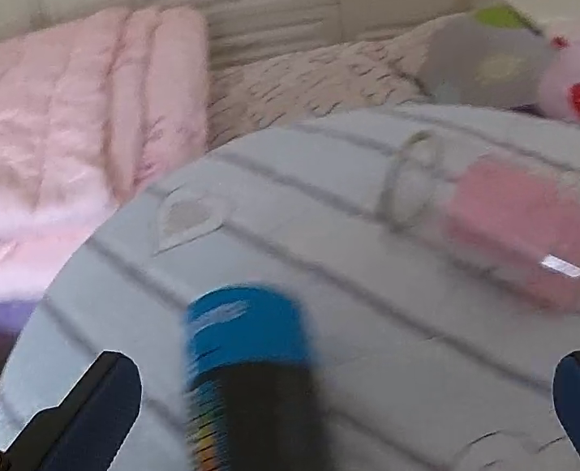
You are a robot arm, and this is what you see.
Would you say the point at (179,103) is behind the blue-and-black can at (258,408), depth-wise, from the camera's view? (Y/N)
Y
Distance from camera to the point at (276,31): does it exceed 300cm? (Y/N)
N
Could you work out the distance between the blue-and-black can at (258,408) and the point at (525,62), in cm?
108.3cm
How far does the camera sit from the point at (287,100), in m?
1.301m
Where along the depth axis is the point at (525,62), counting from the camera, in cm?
100.3cm
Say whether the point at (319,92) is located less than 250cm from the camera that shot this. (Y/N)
Y
